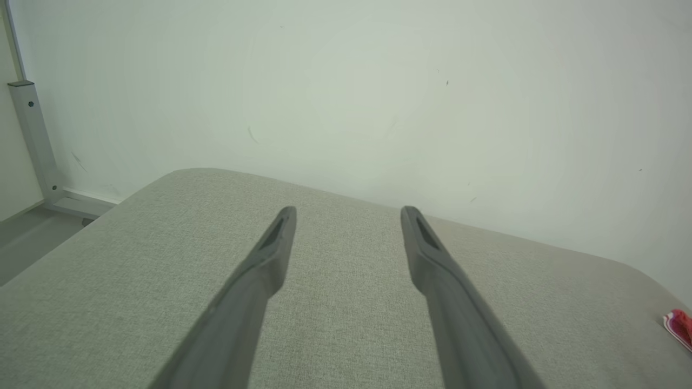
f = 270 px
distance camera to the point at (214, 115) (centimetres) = 58.4
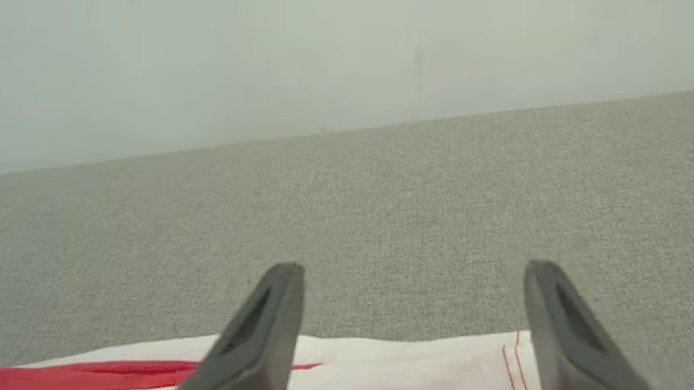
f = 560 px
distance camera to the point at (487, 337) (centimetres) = 21.0
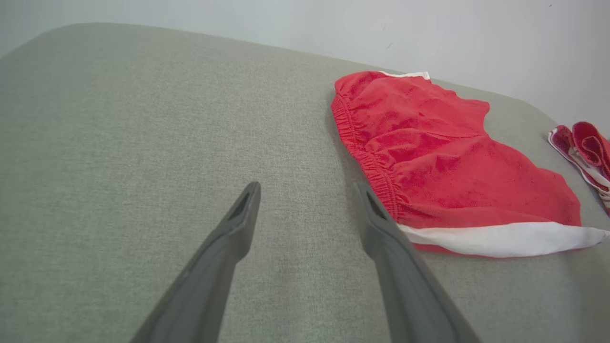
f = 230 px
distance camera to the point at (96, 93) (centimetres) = 22.2
